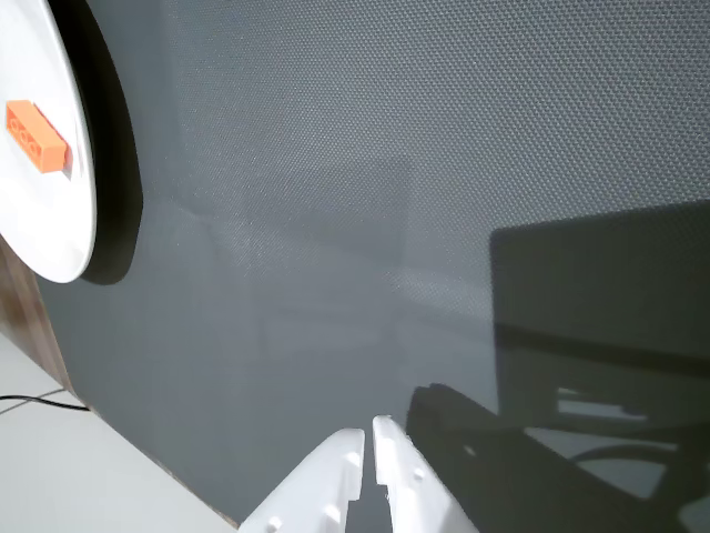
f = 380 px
### I need the actual distance from the block located at column 37, row 137 to the plate located at column 44, row 223, not the on-screen one.
(A) 28.0 cm (B) 6.9 cm (C) 3.4 cm (D) 13.9 cm
B

### Quick one: the plate located at column 44, row 223 nearer the lens than the block located at column 37, row 137?
(A) No (B) Yes
A

### Based on this photo, what's the distance between the spot at pixel column 179, row 317 and the spot at pixel column 658, row 422?
(A) 68.0 cm (B) 125.1 cm (C) 37.0 cm (D) 20.1 cm
D

### Report the point-to-point distance between the spot at pixel column 288, row 134 and the spot at pixel column 338, row 376.
(A) 13.2 cm (B) 9.0 cm
B

